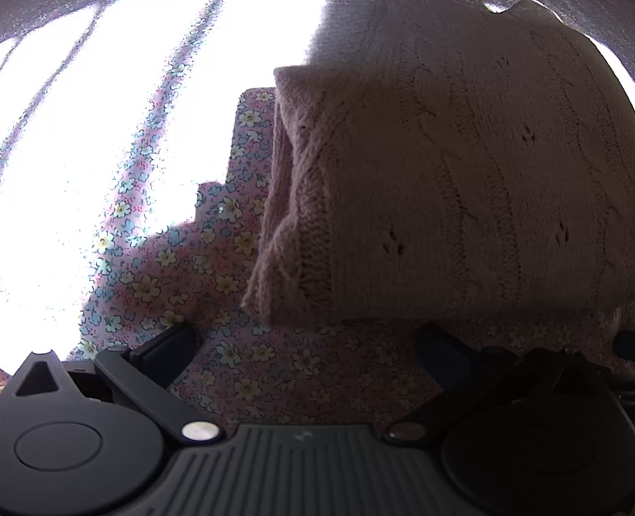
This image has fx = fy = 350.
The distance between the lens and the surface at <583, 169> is 11 centimeters.
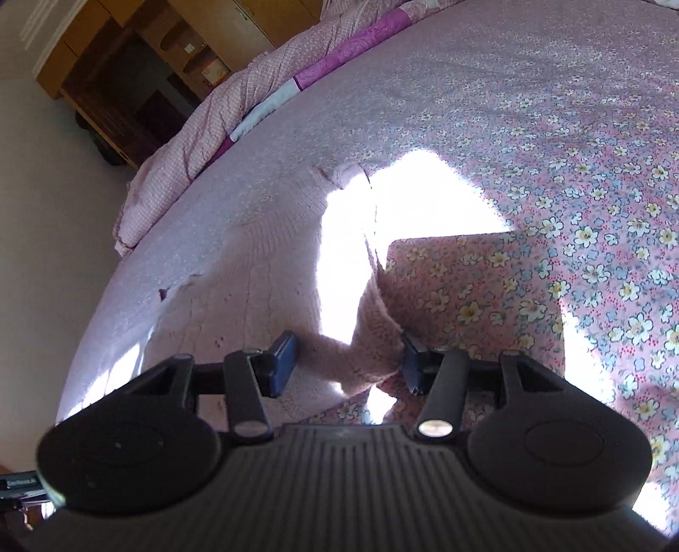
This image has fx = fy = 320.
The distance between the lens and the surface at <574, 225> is 13 centimeters.
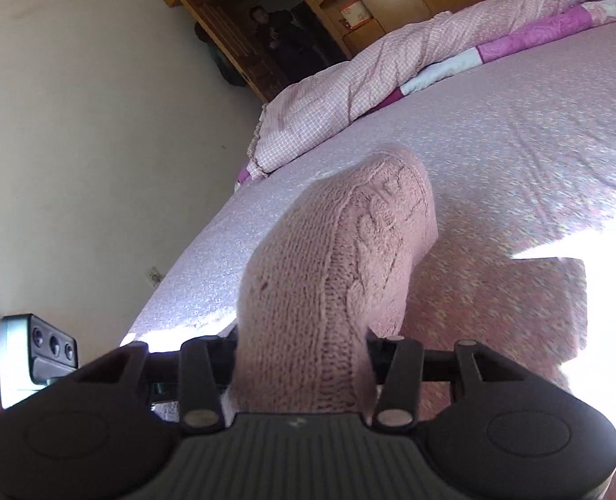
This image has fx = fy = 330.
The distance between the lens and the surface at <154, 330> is 67 centimeters.
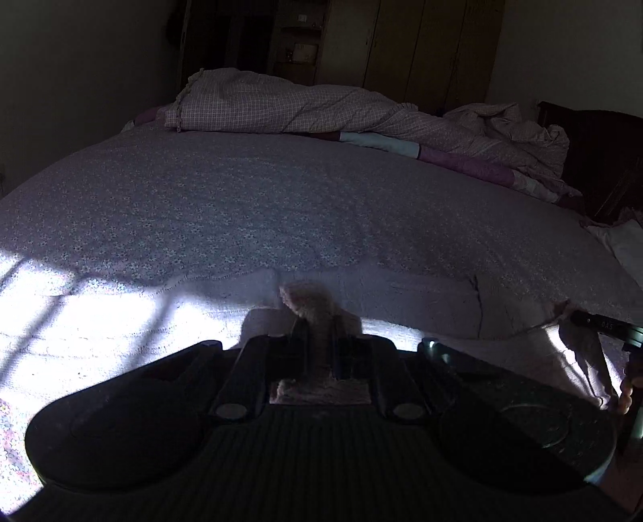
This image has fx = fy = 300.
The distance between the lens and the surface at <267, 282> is 29 centimeters.
